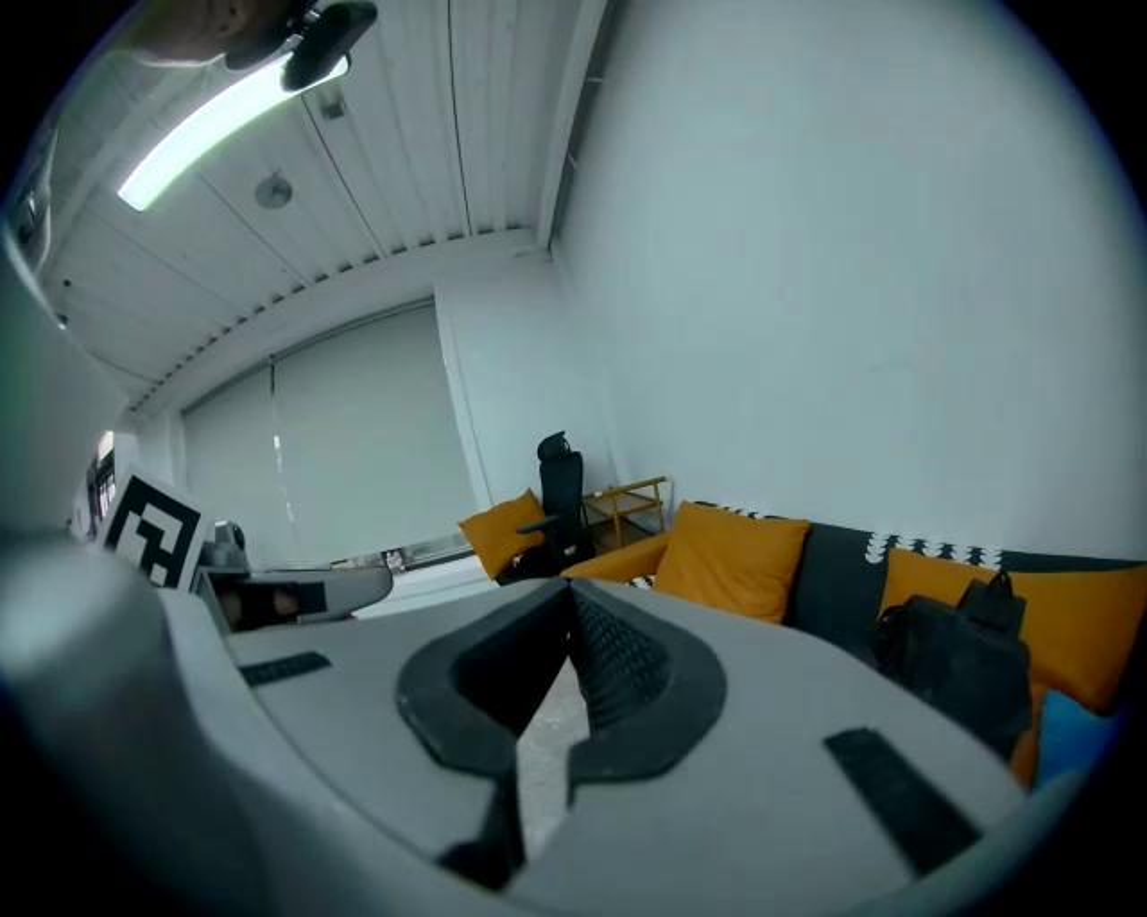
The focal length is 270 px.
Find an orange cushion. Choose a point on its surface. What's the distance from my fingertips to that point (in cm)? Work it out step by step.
Where the fingertips would meet: pixel (556, 578), depth ≈ 10.7 cm
Orange cushion: pixel (491, 532), depth ≈ 149.0 cm
Ahead = object depth - fingertip depth = 149.0 - 10.7 = 138.3 cm
Right of the fingertips ≈ -46.1 cm
Down from the fingertips ≈ 41.8 cm
Straight-line distance = sqrt(ahead^2 + right^2 + down^2) = sqrt(138.3^2 + (-46.1)^2 + 41.8^2) = 151.7 cm
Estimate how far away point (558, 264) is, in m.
1.885
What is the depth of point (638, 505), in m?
1.331
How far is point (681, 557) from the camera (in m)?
0.883
